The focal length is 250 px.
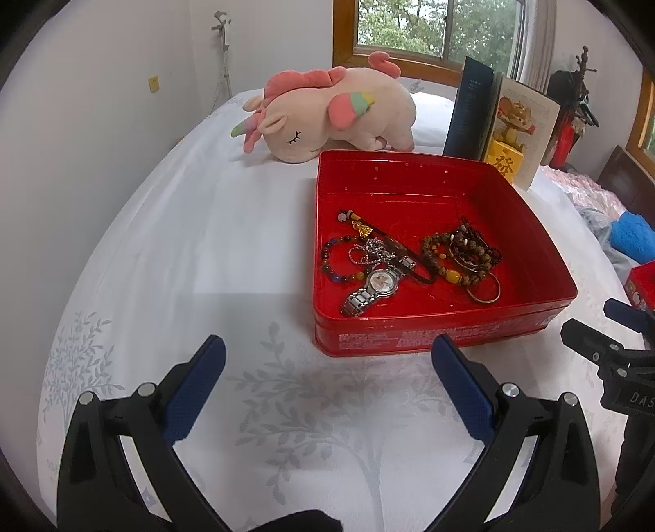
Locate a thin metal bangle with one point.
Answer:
[486, 293]

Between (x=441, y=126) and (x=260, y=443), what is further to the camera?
(x=441, y=126)

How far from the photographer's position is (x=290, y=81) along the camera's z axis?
29.2 centimetres

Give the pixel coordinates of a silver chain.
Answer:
(368, 252)

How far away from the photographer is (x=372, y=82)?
0.323 meters

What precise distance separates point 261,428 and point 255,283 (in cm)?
13.9

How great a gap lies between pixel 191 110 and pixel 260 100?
1.492 metres

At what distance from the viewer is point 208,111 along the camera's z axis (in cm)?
139.5

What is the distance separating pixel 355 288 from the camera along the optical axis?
0.794 ft

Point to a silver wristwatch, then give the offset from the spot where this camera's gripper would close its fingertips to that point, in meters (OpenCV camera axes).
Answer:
[370, 288], offset (0.039, -0.017, 0.101)

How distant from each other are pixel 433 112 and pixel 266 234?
0.729 metres

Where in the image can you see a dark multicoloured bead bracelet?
(326, 267)

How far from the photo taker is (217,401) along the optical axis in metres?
0.174

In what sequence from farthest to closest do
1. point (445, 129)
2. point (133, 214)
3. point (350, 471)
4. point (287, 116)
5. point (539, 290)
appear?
point (445, 129), point (133, 214), point (287, 116), point (539, 290), point (350, 471)

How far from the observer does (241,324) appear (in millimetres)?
219

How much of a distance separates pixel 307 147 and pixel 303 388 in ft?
1.135

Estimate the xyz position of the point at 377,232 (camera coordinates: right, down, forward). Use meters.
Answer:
(0.057, -0.043, 0.288)

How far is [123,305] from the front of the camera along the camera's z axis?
0.230 meters

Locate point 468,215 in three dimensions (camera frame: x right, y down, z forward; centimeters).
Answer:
(20.0, -7.7, 31.6)

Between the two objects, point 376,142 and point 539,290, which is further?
point 376,142

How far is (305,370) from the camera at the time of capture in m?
0.192

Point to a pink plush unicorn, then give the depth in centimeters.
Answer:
[327,112], 32.2 centimeters

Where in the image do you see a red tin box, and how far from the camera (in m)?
(409, 335), 0.168 m
